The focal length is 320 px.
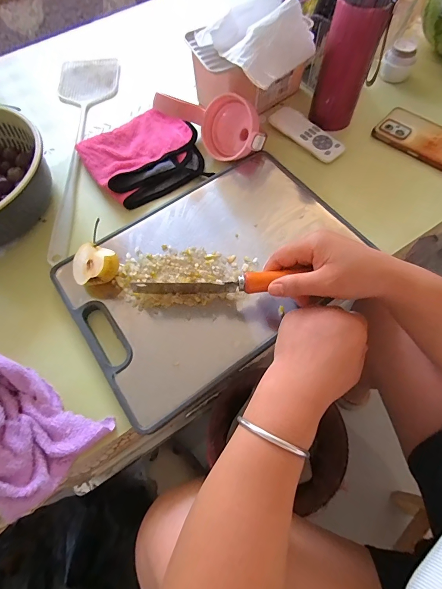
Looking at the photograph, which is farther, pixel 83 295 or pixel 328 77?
pixel 328 77

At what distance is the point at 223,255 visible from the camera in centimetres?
41.0

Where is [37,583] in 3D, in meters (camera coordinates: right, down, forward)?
(-0.284, 0.449, 0.501)

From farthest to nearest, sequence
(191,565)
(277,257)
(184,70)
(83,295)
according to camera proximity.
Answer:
(184,70) → (83,295) → (277,257) → (191,565)

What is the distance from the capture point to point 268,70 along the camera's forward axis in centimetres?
40.2

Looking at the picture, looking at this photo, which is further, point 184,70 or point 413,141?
point 184,70

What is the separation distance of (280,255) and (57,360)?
278 mm

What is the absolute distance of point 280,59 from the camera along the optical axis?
41.3 cm

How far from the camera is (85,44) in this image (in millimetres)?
630

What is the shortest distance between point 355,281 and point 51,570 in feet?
2.07

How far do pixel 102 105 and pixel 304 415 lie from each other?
0.60m

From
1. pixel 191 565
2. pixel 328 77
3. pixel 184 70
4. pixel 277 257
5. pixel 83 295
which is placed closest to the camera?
pixel 191 565

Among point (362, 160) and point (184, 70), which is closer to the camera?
point (362, 160)

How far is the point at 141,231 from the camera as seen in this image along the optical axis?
433mm

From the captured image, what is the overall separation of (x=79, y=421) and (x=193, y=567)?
17.9 centimetres

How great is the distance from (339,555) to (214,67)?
1.996 ft

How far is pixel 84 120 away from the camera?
0.55m

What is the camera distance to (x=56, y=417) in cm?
33.9

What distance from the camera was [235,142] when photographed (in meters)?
0.49

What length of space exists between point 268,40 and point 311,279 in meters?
0.32

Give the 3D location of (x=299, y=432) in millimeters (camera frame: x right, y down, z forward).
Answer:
(64, 112, 263)

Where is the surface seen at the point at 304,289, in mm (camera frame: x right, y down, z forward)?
(80, -5, 309)

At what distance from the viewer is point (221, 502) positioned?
249 millimetres
